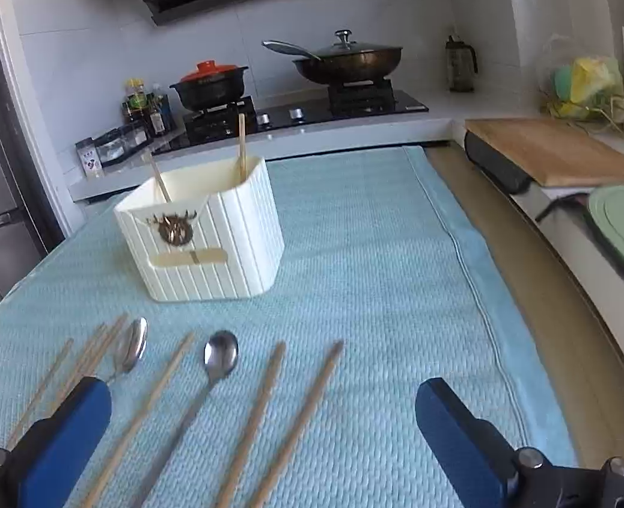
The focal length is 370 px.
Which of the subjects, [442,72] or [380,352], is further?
[442,72]

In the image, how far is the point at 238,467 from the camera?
22.4 centimetres

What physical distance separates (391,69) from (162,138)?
2.689 ft

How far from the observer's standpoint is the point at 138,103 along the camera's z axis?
3.841 feet

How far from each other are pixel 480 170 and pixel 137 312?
611mm

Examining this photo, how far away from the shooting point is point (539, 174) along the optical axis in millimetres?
386

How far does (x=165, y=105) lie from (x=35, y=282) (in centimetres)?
96.4

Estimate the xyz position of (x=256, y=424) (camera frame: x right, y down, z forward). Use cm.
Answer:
(-3.9, 12.8, 25.5)

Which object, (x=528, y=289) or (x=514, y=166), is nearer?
(x=528, y=289)

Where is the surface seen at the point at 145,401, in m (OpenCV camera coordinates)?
(-0.143, 0.130, 0.282)

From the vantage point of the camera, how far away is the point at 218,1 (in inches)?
40.67

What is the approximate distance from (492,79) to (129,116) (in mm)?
1228

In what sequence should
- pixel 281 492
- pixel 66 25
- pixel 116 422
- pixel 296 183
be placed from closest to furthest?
1. pixel 281 492
2. pixel 116 422
3. pixel 296 183
4. pixel 66 25

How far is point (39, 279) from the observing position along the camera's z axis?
537mm

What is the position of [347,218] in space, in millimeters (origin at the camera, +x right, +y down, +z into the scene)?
(52, -51, 531)

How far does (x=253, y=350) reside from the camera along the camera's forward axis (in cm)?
32.7

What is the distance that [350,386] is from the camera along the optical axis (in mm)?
281

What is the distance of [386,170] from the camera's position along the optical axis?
0.673 metres

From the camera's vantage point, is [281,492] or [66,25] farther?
[66,25]

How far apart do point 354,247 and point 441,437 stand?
1.179ft

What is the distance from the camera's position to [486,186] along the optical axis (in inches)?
22.22

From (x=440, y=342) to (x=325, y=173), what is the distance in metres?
0.479

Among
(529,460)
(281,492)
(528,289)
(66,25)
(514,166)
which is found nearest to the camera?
(529,460)
